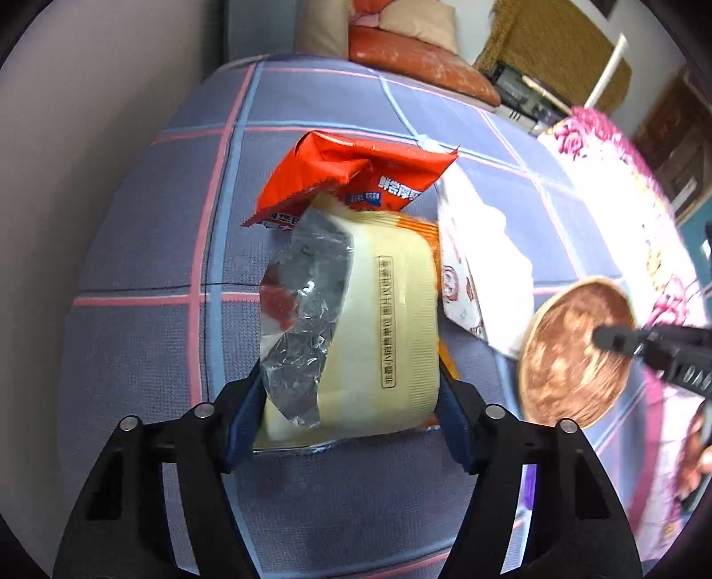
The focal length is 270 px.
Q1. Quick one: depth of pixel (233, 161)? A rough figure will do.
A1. Pixel (233, 161) sits about 17 cm away.

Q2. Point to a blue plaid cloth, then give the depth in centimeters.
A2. (147, 338), 11 cm

